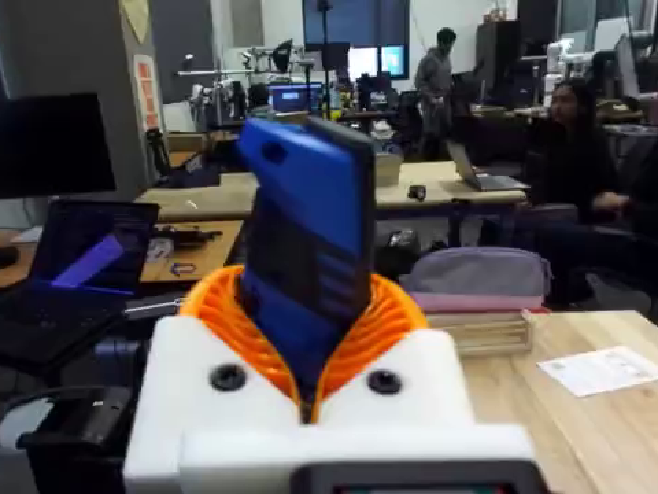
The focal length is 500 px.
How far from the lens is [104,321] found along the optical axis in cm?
86.7

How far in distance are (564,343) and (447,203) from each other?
4.397 ft

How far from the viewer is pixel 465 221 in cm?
259.3

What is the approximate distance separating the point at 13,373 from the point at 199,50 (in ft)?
11.70

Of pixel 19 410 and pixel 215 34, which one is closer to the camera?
pixel 19 410

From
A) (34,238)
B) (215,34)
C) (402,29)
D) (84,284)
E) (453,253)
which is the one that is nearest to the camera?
(453,253)

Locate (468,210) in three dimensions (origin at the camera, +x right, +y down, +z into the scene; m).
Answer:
(0.578, -0.153, 2.139)

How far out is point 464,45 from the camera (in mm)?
5860

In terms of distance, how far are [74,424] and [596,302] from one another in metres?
2.25

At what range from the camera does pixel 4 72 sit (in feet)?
9.08

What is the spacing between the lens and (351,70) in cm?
578.6

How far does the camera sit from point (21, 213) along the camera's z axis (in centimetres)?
242.7

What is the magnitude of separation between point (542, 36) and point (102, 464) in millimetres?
6309

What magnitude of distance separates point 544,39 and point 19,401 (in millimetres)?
6299

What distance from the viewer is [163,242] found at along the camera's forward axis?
61.77 inches

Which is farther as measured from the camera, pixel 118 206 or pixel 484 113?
pixel 484 113

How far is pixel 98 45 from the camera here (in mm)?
2859

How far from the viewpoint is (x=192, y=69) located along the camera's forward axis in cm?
457.8

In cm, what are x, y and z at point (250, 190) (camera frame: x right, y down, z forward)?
(-36.0, -26.0, 226.2)

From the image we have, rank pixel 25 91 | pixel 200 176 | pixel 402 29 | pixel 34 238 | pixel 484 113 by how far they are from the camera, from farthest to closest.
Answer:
pixel 402 29 → pixel 484 113 → pixel 25 91 → pixel 200 176 → pixel 34 238

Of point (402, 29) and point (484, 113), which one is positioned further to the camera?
point (402, 29)

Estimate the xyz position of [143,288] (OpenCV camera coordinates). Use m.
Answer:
(-0.494, 0.111, 1.306)

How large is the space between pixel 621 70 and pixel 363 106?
7.099 ft
